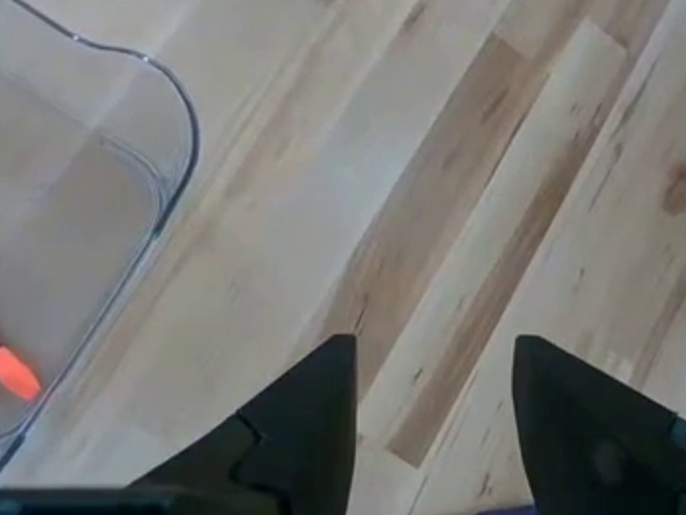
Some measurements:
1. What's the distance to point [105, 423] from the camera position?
approx. 29.7 centimeters
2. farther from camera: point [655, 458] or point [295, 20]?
point [295, 20]
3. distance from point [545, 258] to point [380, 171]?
approx. 10.7 centimeters
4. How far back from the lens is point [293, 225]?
approx. 32.6 centimeters
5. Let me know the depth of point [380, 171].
approx. 33.9 centimeters
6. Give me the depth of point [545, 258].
approx. 35.5 centimeters
